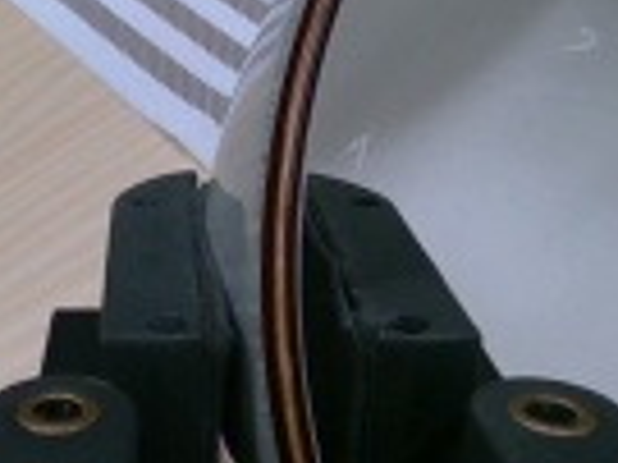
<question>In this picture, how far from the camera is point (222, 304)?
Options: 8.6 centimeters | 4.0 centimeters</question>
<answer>8.6 centimeters</answer>
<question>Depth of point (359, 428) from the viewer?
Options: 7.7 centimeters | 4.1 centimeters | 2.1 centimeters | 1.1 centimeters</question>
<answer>7.7 centimeters</answer>
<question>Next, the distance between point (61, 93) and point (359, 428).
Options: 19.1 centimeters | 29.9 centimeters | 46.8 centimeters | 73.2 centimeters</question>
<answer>29.9 centimeters</answer>
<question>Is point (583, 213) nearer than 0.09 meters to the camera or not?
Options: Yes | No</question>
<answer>No</answer>
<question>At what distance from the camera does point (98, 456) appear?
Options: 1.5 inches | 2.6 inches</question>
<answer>2.6 inches</answer>
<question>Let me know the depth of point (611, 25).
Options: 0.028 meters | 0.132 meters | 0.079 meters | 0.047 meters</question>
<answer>0.132 meters</answer>
